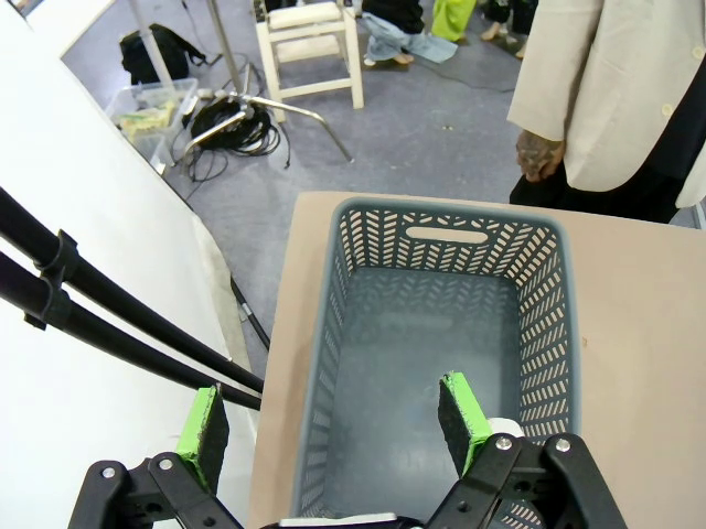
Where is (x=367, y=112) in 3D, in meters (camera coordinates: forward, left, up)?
(1.782, -0.061, 0.727)

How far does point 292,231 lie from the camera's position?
0.505 metres

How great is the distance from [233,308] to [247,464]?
1.873 feet

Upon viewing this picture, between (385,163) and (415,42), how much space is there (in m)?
0.908

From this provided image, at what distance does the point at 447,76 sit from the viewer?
1.901 meters

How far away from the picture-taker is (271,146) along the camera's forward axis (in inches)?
67.64

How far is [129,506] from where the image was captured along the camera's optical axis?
0.079 metres

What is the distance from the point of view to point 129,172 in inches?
42.80

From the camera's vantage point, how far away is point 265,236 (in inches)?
59.98

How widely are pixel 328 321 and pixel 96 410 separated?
1.611 ft

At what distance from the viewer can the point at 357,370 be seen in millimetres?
424

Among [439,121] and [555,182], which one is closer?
[555,182]

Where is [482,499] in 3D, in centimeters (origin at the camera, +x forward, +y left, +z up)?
(7.6, -2.8, -5.2)

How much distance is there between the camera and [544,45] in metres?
0.507

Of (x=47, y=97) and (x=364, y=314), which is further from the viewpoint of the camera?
(x=47, y=97)

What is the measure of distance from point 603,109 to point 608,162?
0.100 meters

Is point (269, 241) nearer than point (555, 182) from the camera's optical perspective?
No

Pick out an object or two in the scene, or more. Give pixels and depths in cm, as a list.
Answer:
- empty grey basket [541,298]: 38.6 cm
